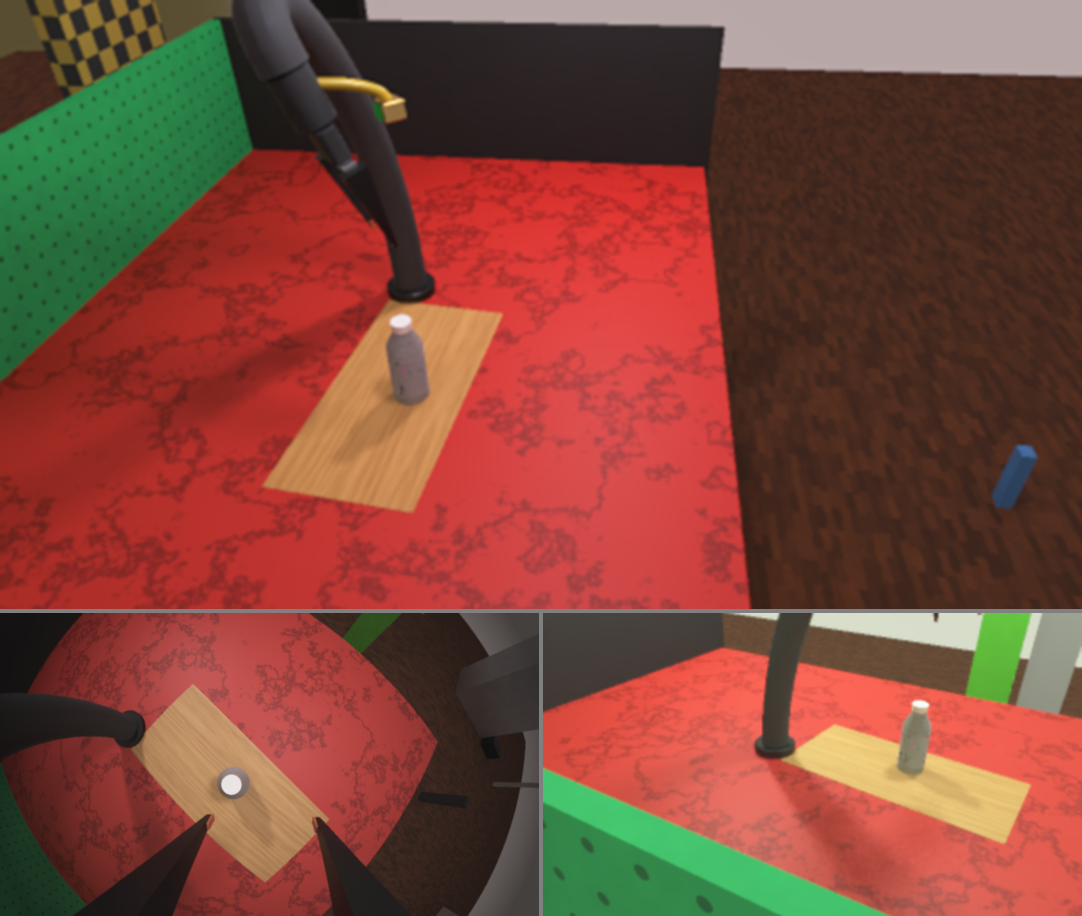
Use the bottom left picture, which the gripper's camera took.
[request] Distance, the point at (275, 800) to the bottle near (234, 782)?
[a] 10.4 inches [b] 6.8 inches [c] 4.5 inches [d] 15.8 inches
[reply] [b]
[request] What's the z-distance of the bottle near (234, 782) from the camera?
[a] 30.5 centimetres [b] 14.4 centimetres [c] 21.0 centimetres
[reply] [a]
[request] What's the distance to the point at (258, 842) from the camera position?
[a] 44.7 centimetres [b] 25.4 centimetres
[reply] [a]
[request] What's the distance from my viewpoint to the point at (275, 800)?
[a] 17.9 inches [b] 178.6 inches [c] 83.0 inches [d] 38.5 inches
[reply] [a]
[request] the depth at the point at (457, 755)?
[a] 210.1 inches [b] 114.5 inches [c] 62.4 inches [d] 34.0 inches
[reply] [c]
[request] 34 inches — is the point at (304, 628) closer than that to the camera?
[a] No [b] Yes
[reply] [b]
